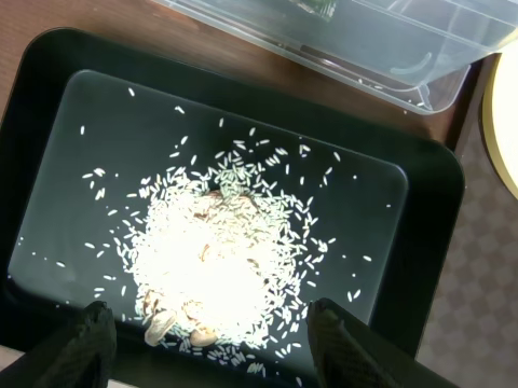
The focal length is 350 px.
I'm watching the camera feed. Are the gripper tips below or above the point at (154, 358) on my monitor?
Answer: In the photo, the gripper tips are above the point at (154, 358).
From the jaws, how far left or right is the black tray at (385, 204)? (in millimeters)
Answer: I'd say 123 millimeters right.
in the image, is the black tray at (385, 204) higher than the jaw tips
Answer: Yes.
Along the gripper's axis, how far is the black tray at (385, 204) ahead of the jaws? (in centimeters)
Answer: Looks like 14.3 centimeters.
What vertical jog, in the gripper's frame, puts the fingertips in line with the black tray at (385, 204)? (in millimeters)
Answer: It's 40 millimeters down in the gripper's frame.
